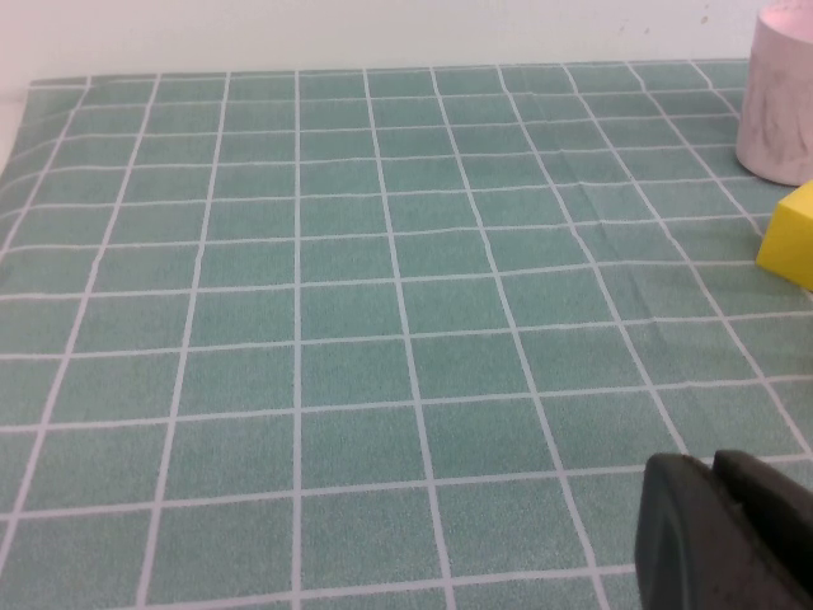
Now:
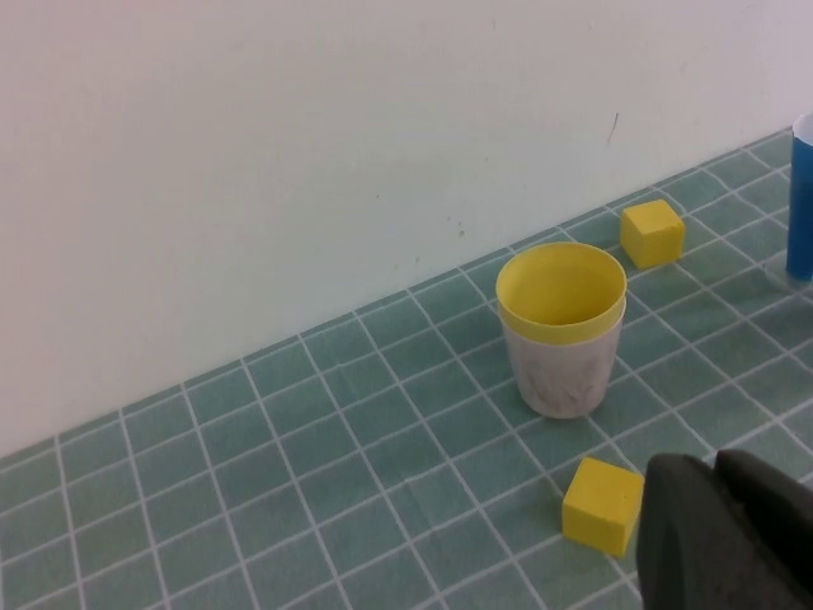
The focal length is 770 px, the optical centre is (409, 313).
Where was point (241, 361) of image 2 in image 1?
[430, 68]
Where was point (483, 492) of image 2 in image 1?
[667, 212]
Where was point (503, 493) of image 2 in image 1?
[691, 218]
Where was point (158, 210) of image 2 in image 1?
out of view
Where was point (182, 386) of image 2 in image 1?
[363, 70]
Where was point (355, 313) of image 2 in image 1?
[561, 64]
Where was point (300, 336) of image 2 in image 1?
[498, 65]
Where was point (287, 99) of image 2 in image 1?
out of view
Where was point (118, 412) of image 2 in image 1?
[295, 71]
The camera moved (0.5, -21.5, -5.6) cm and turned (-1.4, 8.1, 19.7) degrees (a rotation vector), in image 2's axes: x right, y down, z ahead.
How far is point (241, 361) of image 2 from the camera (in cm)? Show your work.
Match in image 1: (430, 68)
Lens distortion: small
Without the rotation = (430, 68) rotated by (1.4, -8.1, -19.7) degrees = (233, 70)
Shift in y = 70 - 361 = -291 px
Pixels from centre = 70 - 313 = -243 px
Depth = (focal length · move down - pixels from centre · move ahead) / shift = (770 · (-21.5) - (-243) · (-5.6)) / (-291) = (-16555 - 1360.8) / (-291) = -17915.8 / (-291) = 61.6 cm
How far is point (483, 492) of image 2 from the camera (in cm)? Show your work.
Match in image 1: (667, 212)
Lens distortion: small
Without the rotation = (667, 212) rotated by (1.4, -8.1, -19.7) degrees = (503, 136)
Shift in y = 136 - 492 = -356 px
Pixels from centre = 136 - 313 = -177 px
Depth = (focal length · move down - pixels from centre · move ahead) / shift = (770 · (-21.5) - (-177) · (-5.6)) / (-356) = (-16555 - 991.2) / (-356) = -17546.2 / (-356) = 49.3 cm
